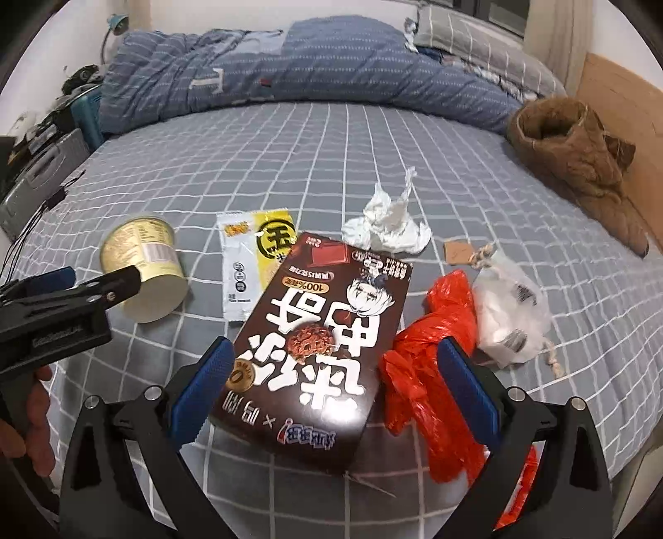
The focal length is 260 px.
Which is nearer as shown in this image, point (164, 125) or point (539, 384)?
point (539, 384)

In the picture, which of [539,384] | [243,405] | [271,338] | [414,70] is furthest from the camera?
[414,70]

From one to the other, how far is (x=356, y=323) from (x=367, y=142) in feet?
1.374

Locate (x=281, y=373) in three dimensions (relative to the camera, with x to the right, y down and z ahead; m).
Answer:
(-0.031, 0.058, 0.132)

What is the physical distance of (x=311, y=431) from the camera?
0.372 feet

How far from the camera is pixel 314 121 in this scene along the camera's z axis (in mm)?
530

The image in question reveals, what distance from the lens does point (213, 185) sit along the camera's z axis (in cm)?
33.3

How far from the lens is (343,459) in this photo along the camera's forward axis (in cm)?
10.4

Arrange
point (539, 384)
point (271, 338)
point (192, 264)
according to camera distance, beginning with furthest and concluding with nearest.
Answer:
point (192, 264) > point (539, 384) > point (271, 338)

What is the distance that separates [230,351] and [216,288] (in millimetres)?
137

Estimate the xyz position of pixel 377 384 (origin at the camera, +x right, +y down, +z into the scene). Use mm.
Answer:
(22, 63, 130)

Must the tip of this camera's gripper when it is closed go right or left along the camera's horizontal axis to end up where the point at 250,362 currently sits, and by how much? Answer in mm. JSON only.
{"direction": "left", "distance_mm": 51}

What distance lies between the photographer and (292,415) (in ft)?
0.387

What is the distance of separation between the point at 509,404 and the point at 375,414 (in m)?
0.116

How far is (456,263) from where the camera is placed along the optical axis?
0.247 meters

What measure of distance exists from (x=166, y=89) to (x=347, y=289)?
894 millimetres

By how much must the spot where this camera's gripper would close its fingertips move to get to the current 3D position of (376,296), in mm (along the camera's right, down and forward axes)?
(25, -19, 36)

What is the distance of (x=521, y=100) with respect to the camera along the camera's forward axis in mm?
552

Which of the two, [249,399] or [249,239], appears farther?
[249,239]

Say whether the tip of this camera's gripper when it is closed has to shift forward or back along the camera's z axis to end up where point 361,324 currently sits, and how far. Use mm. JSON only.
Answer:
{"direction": "forward", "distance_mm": 23}

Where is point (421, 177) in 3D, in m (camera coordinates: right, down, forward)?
(0.132, -0.146, 0.369)

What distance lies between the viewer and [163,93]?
0.529m

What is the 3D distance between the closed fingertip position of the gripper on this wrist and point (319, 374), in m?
0.024

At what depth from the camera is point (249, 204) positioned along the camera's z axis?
0.991 ft

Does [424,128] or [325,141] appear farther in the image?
[424,128]

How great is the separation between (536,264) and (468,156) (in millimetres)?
314

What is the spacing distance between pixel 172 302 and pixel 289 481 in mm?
171
